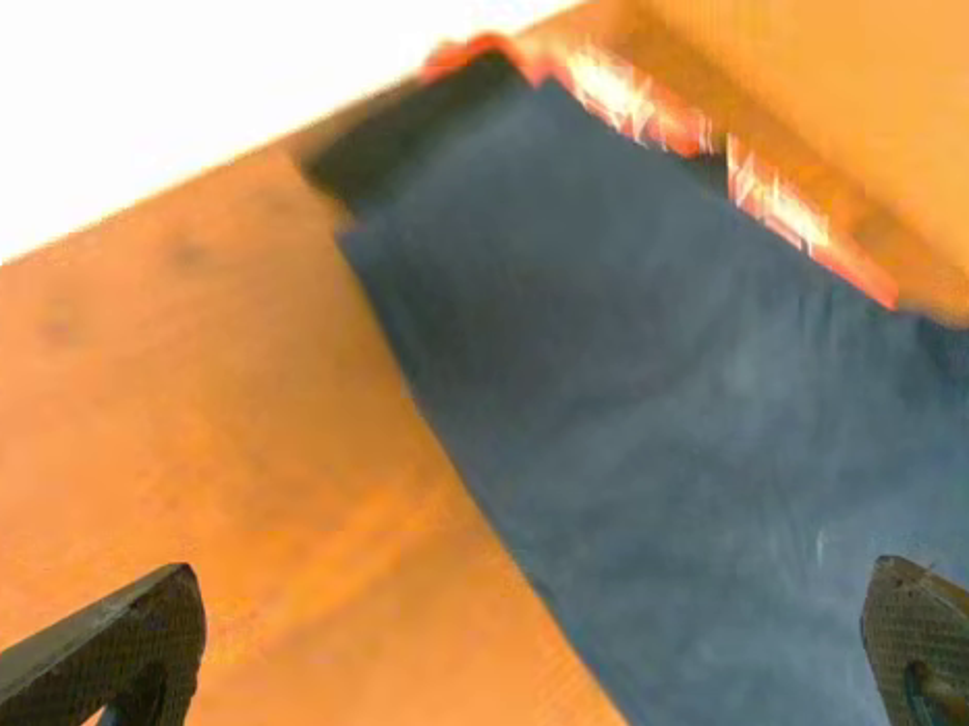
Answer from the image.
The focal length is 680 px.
Prompt: Determine whether the navy garment at <725, 432> is positioned to the right of the gripper in the frame.
Response: yes

Prompt: How far ahead of the fingertips, in the direction they point, is the navy garment at <725, 432>? Roughly is fine.
Response: 11 inches

